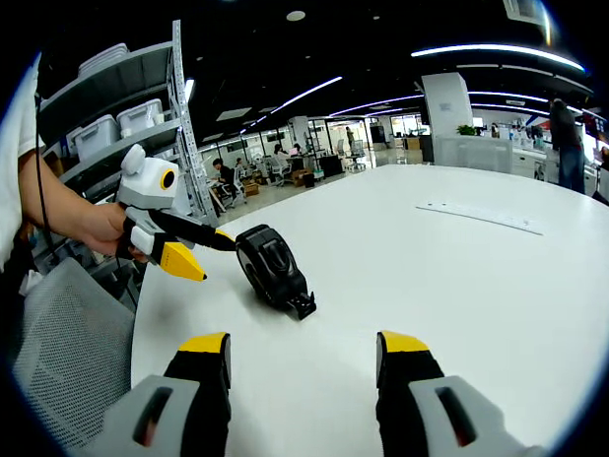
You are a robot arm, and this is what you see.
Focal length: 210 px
**Question:** Out of the spot at <475, 232> and the spot at <234, 319>, which is closer in?
**Answer:** The spot at <234, 319>

**Question:** Camera distance of the spot at <295, 141>? No need to be exact.
**Answer:** ~532 centimetres

**Question:** In this photo, does the spot at <357, 214> lie less than 33 centimetres from the point the shot was taken from? Write 1 for yes and 0 for no.
**Answer:** 0

**Question:** What distance separates the spot at <409, 135> from the camera? No need to be exact.
**Answer:** ~483 centimetres

**Question:** Where along the depth axis is the spot at <145, 307>, counting from the camera? No need to be exact.
**Answer:** ~27 centimetres

**Question:** Estimate depth: the spot at <366, 306>. No need to be exact.
**Answer:** ~20 centimetres

**Question:** how far is it the spot at <475, 232> to the spot at <145, 307>
No need to be exact.
**Answer:** ~57 centimetres

